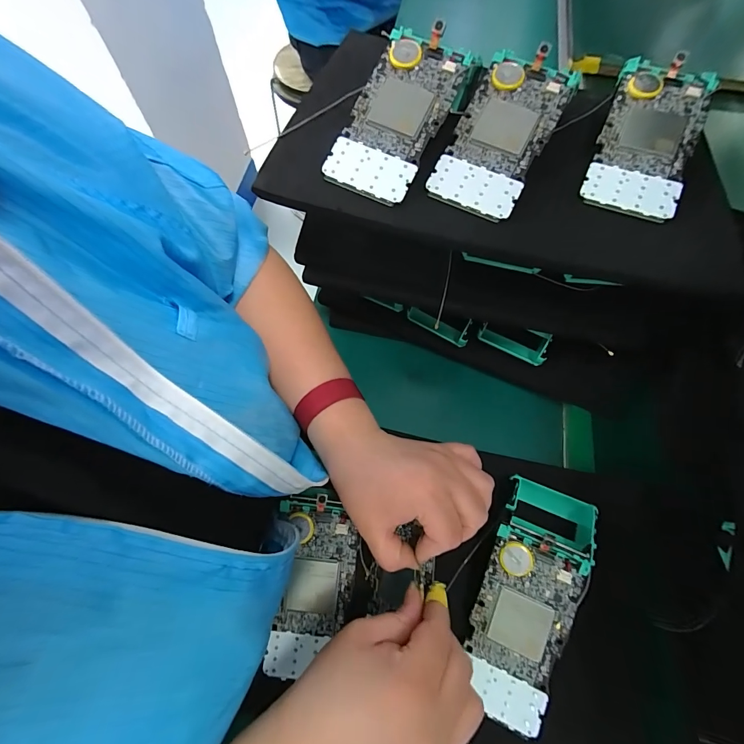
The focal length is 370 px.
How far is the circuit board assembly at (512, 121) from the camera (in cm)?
28.0
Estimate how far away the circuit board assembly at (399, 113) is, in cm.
27.9
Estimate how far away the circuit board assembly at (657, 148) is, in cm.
28.7
